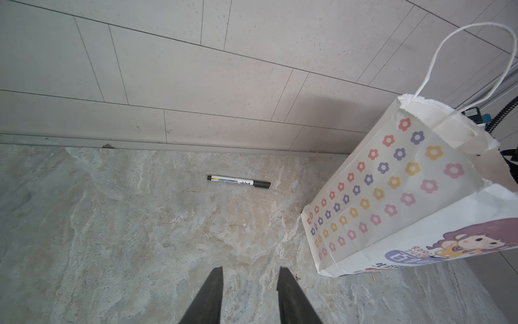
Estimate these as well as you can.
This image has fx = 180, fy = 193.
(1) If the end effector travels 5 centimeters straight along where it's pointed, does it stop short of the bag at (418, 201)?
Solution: Yes
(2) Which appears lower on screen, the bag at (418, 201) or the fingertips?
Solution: The fingertips
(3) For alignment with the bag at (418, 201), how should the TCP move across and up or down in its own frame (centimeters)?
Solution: Right: 17.9 centimeters / down: 2.4 centimeters
